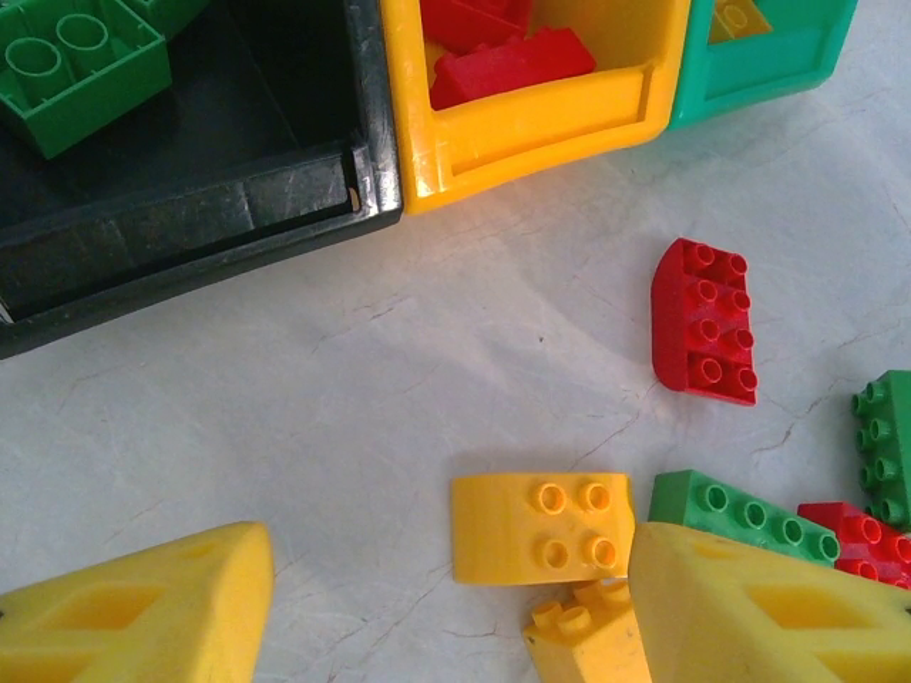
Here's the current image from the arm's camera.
Which side, right or left, should the arm veer to avoid clipping the red lego at (705, 320)?
Answer: left
Does a push to the left in the image carry the red lego at (705, 320) toward or away from the yellow lego at (544, 528)?
Answer: toward
If we cropped this photo down to only its left half, would the green lego at (740, 520) still be in it?
Answer: no
If this image loads line by line from the top down, which of the yellow lego at (544, 528) or the red lego at (705, 320) appears on screen first?
Answer: the red lego
If a detector's box slid from the yellow lego at (544, 528) onto the green lego at (740, 520) by mistake, did it slide right or left?
Answer: right
